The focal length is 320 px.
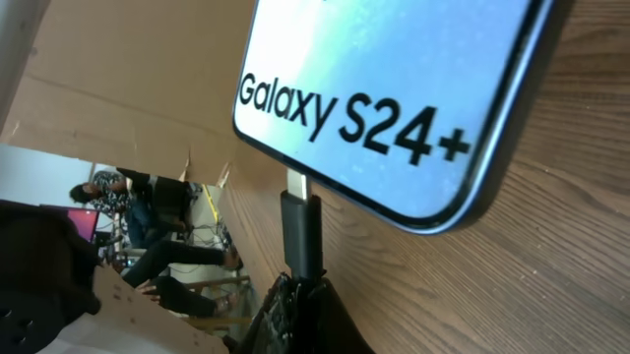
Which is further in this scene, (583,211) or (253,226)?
(253,226)

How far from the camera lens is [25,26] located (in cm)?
15.8

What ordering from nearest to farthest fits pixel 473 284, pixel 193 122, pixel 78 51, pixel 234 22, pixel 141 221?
pixel 473 284
pixel 78 51
pixel 234 22
pixel 193 122
pixel 141 221

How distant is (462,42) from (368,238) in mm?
399

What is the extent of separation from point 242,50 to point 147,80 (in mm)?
223

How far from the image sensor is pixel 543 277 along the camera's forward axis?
264 millimetres

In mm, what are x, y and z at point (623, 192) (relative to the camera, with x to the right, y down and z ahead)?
(232, 13, 236)

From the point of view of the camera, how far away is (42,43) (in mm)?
586

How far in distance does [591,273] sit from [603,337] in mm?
44

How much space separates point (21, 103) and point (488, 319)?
0.84 meters

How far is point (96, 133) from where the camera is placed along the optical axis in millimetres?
693

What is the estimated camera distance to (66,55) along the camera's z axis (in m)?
0.61

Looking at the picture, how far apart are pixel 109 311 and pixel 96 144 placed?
59.1 centimetres

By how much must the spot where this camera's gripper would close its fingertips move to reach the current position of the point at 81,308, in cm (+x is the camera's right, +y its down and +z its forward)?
(-15.8, 5.6, 12.1)

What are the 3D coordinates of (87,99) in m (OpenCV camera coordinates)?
(-0.467, -0.157, 0.656)

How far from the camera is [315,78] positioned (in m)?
0.07

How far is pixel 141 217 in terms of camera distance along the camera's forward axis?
3164 millimetres

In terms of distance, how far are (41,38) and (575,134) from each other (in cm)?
81.4

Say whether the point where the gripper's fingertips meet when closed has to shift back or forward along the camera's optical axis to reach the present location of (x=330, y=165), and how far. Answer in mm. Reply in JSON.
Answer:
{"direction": "back", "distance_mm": 33}

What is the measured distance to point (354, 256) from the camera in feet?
1.44

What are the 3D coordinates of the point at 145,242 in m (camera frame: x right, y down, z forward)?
(-1.654, 0.664, 3.146)

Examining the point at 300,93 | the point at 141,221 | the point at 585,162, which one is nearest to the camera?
the point at 300,93

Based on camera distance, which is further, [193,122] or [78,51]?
[193,122]

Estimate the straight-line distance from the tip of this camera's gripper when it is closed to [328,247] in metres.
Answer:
0.40

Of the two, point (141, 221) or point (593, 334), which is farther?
point (141, 221)

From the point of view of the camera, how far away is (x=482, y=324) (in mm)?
294

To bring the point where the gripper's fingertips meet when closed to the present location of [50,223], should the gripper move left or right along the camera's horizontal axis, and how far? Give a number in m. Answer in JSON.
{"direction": "left", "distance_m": 0.195}
